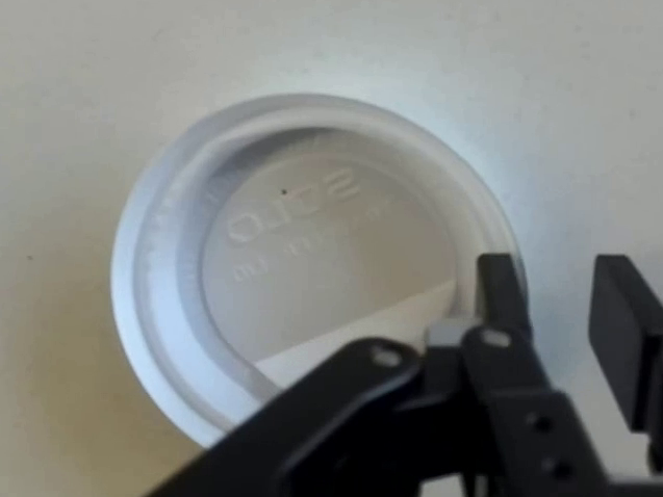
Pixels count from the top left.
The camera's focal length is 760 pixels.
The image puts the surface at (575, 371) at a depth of 19.2 centimeters.
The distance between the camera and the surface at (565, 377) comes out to 19.3 centimeters.
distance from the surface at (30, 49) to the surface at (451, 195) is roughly 10.2 centimeters
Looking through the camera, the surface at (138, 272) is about 18.9 centimeters away.
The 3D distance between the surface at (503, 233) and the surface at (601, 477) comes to 10.0 centimeters.
